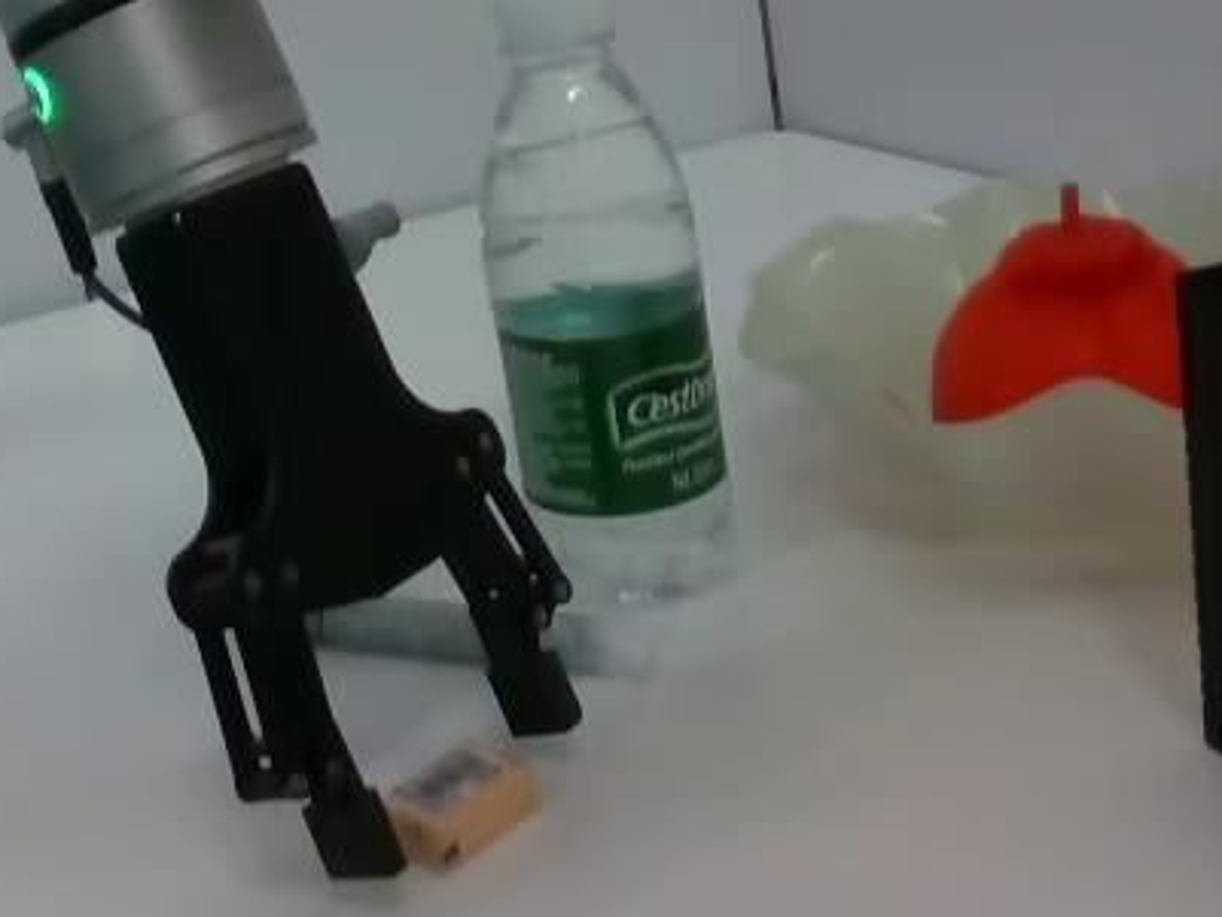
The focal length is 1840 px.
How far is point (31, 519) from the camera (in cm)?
66.2
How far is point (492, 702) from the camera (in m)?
0.48
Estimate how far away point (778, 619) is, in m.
0.50
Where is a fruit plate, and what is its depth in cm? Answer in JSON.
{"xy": [1077, 470], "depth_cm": 48.7}
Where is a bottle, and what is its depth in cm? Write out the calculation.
Location: (589, 226)
Edges: (494, 305), (699, 269)
Span in the image = sqrt((699 - 494)**2 + (305 - 269)**2) = 208 px
Real span ~ 5.7 cm
Distance from the camera = focal length * real span / span in the image = 1840 * 5.7 / 208 = 50.4 cm
